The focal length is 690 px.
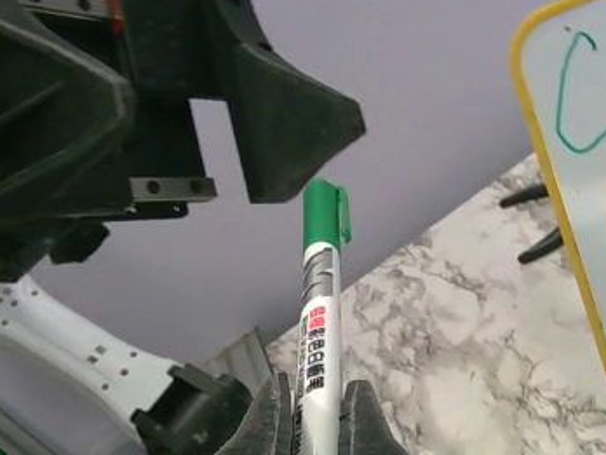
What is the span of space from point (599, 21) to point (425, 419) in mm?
350

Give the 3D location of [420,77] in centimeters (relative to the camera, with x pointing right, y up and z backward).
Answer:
(13.7, 17.2, -80.4)

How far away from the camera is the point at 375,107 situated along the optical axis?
31.63 inches

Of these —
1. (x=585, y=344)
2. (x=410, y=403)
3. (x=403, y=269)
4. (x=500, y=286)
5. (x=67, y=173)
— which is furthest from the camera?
(x=403, y=269)

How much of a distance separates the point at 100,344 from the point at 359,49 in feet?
1.405

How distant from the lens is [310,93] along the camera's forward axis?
0.263m

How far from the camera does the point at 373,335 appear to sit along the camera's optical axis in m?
0.708

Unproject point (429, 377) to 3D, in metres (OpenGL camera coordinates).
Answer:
(0.115, -0.136, -0.605)

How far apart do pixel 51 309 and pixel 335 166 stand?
0.367 m

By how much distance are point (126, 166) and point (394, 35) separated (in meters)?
0.555

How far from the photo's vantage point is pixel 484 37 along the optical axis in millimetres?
806

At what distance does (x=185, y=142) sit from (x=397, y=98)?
532 mm

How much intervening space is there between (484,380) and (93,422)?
514 mm

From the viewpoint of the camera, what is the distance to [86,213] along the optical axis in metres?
0.255

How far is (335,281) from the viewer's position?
173mm

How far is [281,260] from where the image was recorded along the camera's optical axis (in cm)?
83.8

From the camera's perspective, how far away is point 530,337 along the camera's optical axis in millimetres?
570

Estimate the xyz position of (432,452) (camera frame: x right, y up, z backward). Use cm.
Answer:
(10.5, -18.1, -53.0)

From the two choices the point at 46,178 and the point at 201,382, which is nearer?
the point at 46,178

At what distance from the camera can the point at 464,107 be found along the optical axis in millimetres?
827

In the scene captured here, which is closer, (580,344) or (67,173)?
(67,173)

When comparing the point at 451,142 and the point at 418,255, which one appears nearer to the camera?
the point at 418,255

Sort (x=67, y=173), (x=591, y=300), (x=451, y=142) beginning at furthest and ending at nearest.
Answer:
(x=451, y=142)
(x=591, y=300)
(x=67, y=173)
